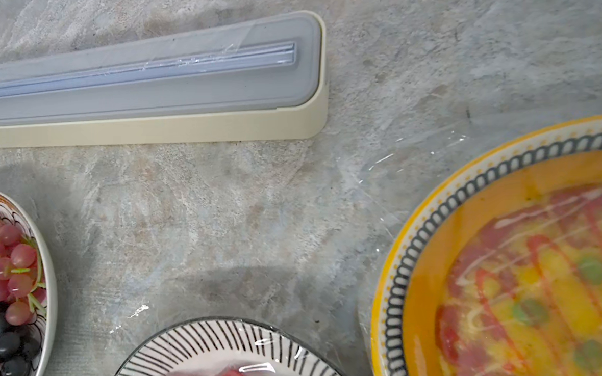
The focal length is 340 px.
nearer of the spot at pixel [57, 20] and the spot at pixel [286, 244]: The spot at pixel [286, 244].
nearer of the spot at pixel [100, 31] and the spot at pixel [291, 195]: The spot at pixel [291, 195].
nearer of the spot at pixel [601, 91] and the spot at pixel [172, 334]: The spot at pixel [172, 334].
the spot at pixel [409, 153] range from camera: 24.8 cm.
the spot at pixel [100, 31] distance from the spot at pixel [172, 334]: 27.6 cm.
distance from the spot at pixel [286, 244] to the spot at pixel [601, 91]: 18.9 cm.
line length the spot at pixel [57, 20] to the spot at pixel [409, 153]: 35.5 cm.
